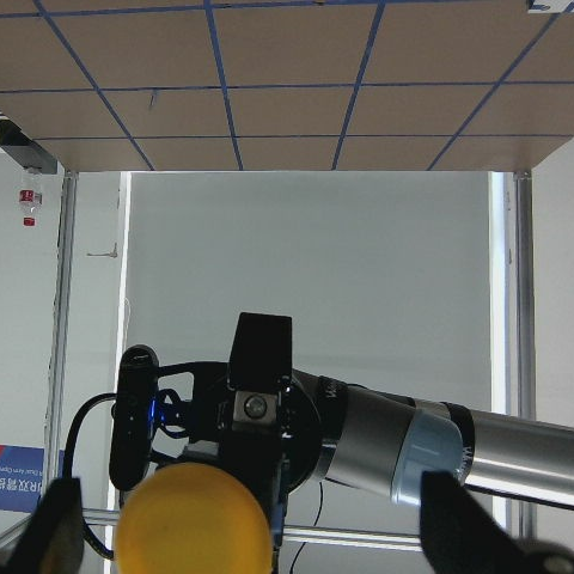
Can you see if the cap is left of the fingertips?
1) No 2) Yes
2) Yes
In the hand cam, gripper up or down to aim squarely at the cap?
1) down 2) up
1) down
